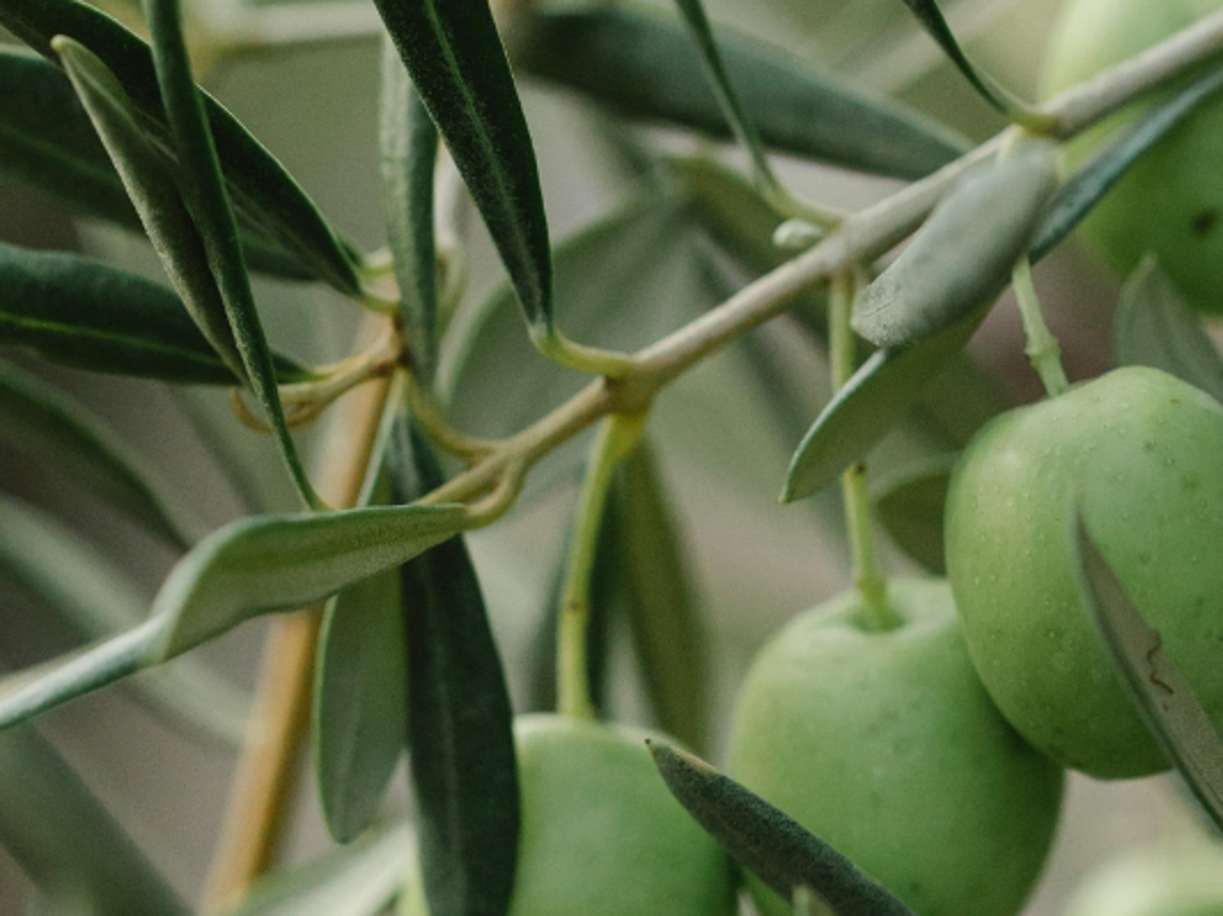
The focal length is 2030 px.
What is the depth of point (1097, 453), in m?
0.11
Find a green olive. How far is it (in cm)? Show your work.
Location: (1141, 531)
Edge pixels: (1086, 772), (1136, 368)
Span in pixels = √((1136 - 1086)² + (772 - 368)²) = 407 px
Real span ≈ 2.3 cm
Depth = focal length · real span / span in pixels = 2030 · 2.3 / 407 = 11.5 cm
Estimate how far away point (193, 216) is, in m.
0.11
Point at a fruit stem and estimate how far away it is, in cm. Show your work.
Location: (857, 471)
Edge pixels: (838, 274), (875, 630)
Span in pixels = √((875 - 838)² + (630 - 274)²) = 358 px
Real span ≈ 2.3 cm
Depth = focal length · real span / span in pixels = 2030 · 2.3 / 358 = 13.0 cm
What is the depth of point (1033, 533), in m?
0.11
